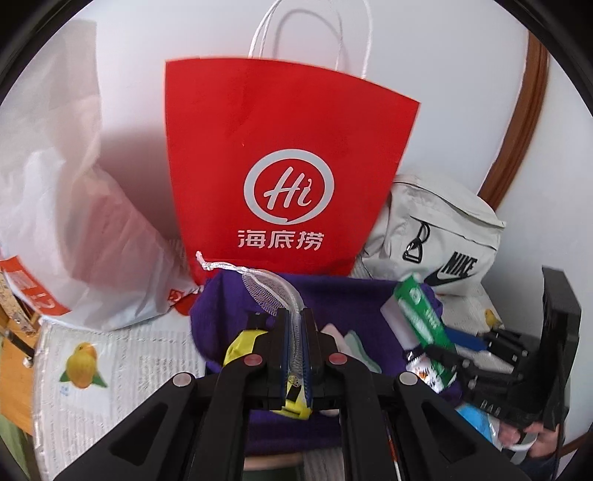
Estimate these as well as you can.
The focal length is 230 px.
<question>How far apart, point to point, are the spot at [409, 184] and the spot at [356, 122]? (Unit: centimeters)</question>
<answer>Best guess: 16.7 cm.</answer>
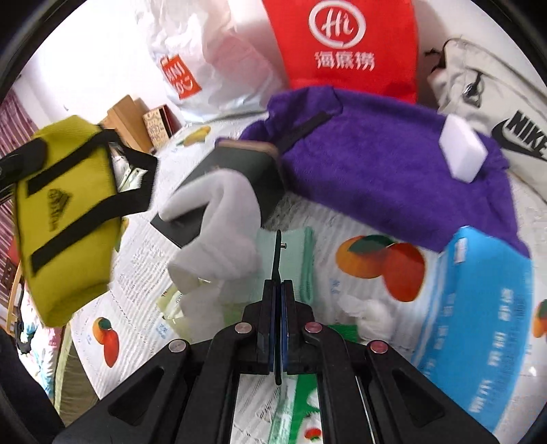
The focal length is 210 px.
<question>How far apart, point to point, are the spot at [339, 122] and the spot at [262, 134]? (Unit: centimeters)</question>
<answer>Best guess: 12.0 cm.</answer>
